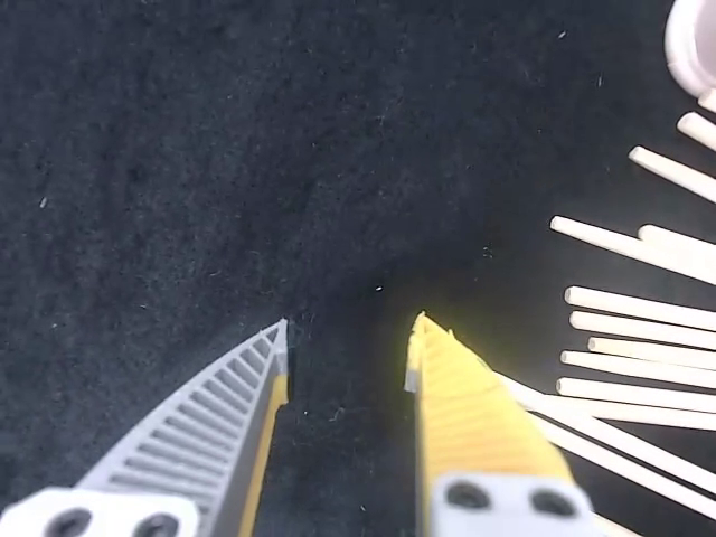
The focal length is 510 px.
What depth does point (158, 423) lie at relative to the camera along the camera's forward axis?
93 millimetres

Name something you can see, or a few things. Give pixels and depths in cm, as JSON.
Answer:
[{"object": "scattered chopsticks", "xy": [660, 248], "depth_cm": 15.4}]

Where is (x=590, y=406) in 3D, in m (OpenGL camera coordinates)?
(0.077, -0.046, -0.161)

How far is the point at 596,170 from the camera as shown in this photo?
15.3 cm

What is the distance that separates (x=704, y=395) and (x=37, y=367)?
0.21 m

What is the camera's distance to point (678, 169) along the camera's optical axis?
0.496 ft

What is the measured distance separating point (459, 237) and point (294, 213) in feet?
0.16

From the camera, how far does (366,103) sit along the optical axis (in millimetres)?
148

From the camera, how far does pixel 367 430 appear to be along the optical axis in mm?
159

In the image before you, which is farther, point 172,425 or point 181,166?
point 181,166

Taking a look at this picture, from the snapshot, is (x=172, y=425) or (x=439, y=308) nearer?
(x=172, y=425)

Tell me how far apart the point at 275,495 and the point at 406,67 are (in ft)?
0.44

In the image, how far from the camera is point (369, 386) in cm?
15.7

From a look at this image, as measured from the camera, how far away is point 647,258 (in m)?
0.15

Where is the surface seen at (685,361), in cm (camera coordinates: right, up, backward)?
(10.6, -3.1, -15.9)

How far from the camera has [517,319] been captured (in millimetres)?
157

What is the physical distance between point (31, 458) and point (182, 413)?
93 mm
